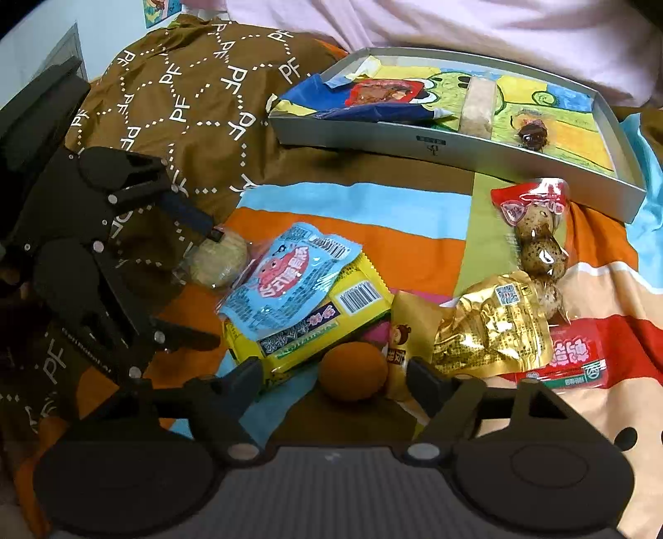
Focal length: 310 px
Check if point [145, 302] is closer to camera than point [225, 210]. yes
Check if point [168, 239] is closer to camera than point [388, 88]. yes
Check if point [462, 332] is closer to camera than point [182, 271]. yes
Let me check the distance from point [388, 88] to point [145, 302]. about 32.6 cm
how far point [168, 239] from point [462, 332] about 22.6 cm
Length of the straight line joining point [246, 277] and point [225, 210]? about 9.3 cm
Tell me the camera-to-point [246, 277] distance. about 19.5 cm
